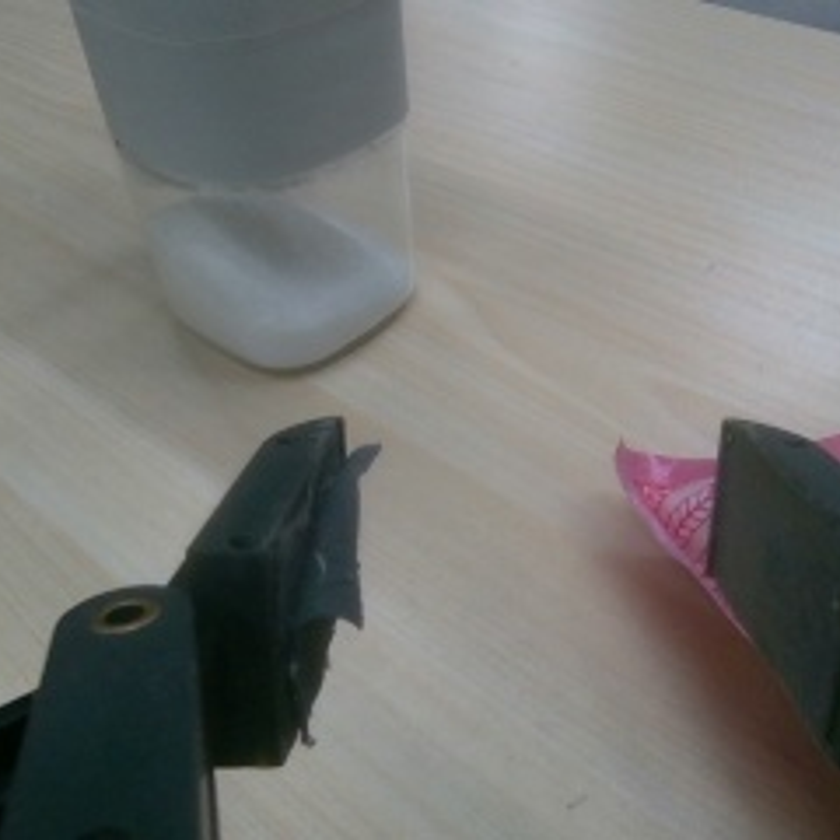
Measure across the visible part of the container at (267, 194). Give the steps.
Actual size ≈ 7.8 cm
Opposite edges: (135, 186), (408, 179)
Apparent size = √((408 − 135)² + (186 − 179)²) = 273 px
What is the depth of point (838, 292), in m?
0.28
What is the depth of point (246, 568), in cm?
7.0
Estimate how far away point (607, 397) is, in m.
0.24
